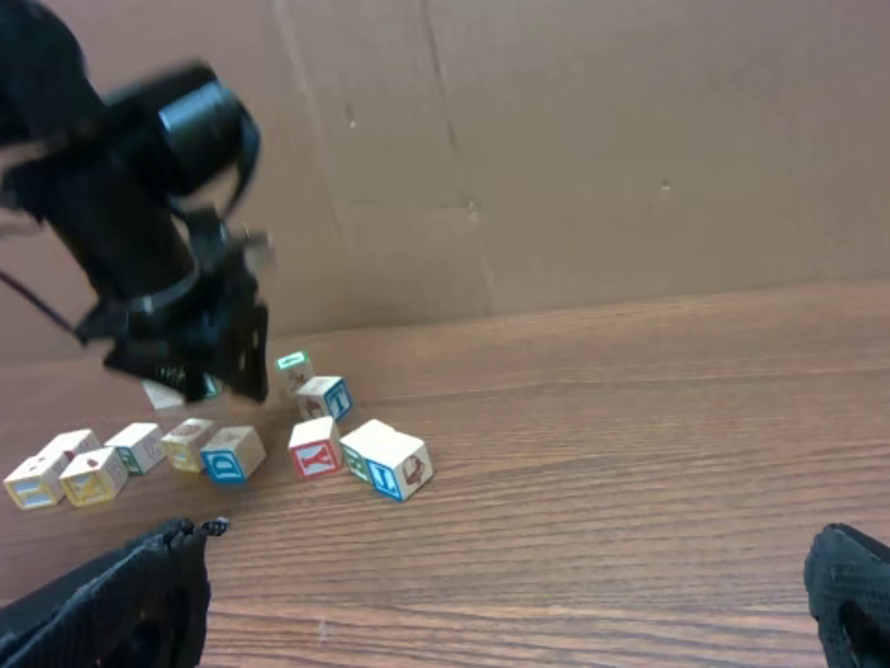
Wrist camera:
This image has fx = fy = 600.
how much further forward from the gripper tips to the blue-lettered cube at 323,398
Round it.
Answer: About 36 cm, forward only.
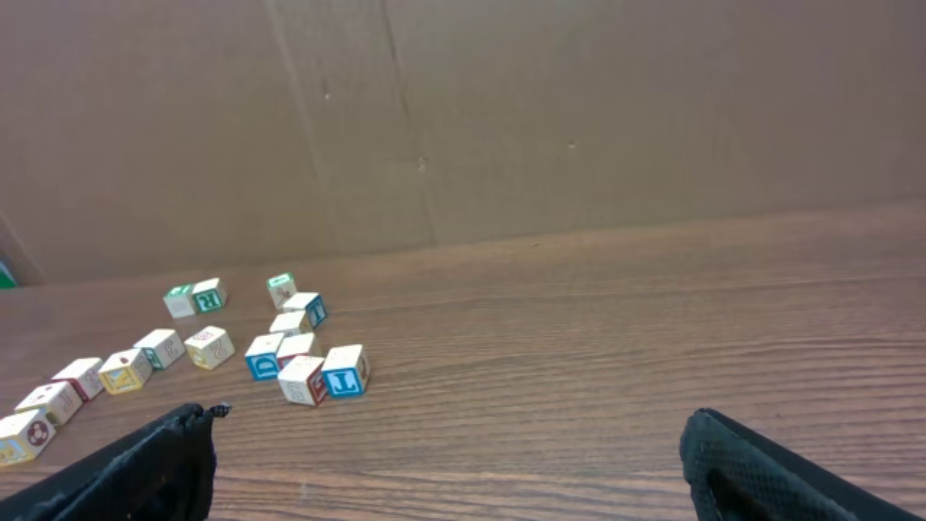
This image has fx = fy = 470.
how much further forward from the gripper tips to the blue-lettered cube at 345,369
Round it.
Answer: About 24 cm, forward only.
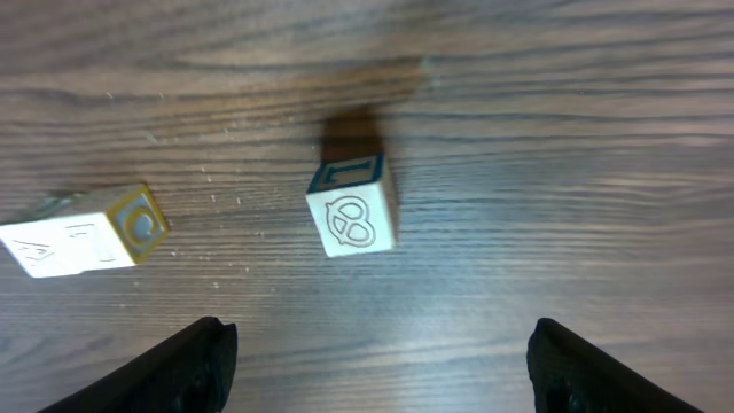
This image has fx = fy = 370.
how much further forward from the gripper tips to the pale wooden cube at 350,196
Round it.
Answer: About 6 cm, forward only.
